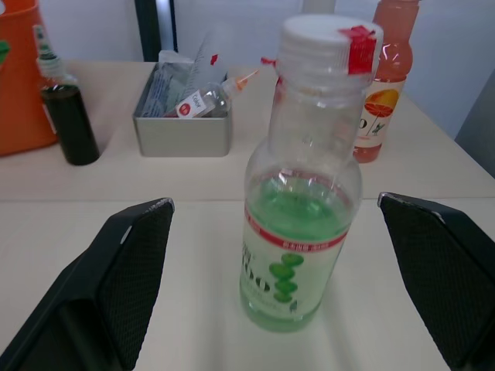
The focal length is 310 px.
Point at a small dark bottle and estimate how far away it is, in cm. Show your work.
Location: (60, 93)
Edge pixels: (39, 26), (83, 164)
Size in pixels = √((83 - 39)² + (164 - 26)²) = 145 px
Actual size ≈ 14.2 cm
Depth = focal length · actual size / size in pixels = 310 · 14.2 / 145 = 30.4 cm
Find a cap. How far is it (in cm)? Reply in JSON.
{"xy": [329, 50], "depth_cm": 9.9}
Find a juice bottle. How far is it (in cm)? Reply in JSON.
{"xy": [396, 15], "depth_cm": 29.3}
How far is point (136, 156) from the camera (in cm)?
36.4
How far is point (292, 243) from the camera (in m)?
0.153
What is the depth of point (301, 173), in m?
0.138
